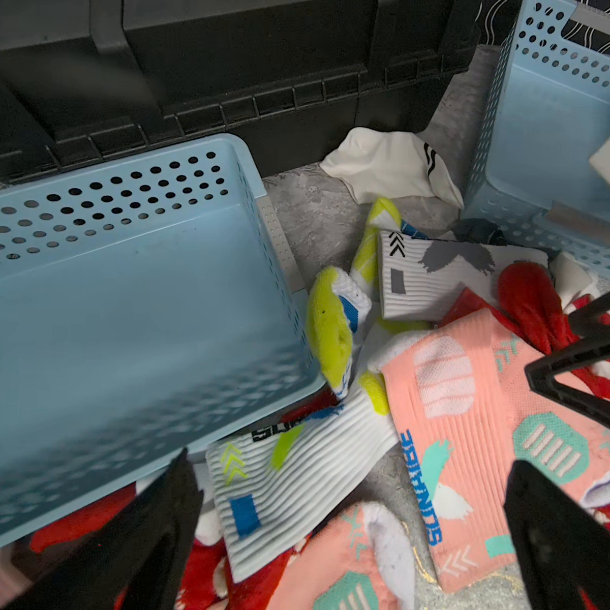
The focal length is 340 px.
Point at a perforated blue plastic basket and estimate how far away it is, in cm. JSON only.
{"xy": [85, 316], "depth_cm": 30.0}
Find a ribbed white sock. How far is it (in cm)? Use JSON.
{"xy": [296, 476], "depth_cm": 23.5}
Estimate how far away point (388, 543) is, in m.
0.250
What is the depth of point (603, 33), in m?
0.420
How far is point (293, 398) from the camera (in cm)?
22.5
